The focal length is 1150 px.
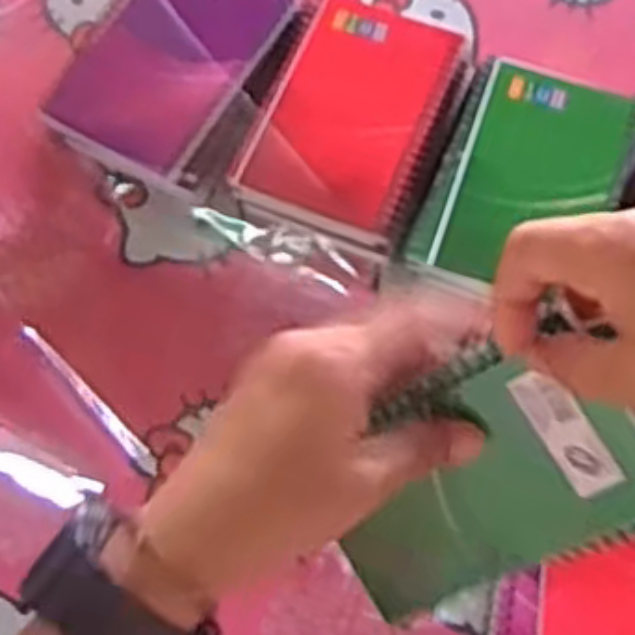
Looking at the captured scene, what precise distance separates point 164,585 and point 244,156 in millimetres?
284

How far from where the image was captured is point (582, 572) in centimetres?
53.3

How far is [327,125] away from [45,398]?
200mm

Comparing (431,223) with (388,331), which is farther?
(431,223)

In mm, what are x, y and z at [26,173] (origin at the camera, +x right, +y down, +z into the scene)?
(-156, -78, 620)

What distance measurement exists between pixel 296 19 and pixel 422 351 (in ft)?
0.92

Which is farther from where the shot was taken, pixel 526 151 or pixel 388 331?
pixel 526 151

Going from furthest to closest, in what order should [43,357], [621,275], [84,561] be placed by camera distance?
[43,357] > [84,561] > [621,275]

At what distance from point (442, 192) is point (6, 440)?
0.827 feet

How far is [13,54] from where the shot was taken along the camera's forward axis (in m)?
0.65

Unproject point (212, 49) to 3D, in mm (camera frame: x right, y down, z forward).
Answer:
(-56, -144, 614)

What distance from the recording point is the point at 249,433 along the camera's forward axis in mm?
379

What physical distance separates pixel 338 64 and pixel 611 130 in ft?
0.49

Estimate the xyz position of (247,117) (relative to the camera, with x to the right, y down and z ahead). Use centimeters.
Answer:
(-3.7, -10.7, 61.3)

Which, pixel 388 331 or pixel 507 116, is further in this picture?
pixel 507 116

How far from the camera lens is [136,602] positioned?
0.37 metres

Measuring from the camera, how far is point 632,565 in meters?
0.54

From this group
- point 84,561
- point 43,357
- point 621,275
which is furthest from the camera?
point 43,357

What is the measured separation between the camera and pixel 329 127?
0.60 meters

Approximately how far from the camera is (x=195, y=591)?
1.214 ft

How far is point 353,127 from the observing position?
599mm

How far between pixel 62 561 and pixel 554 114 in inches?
14.30

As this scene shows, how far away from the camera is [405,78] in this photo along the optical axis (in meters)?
0.61
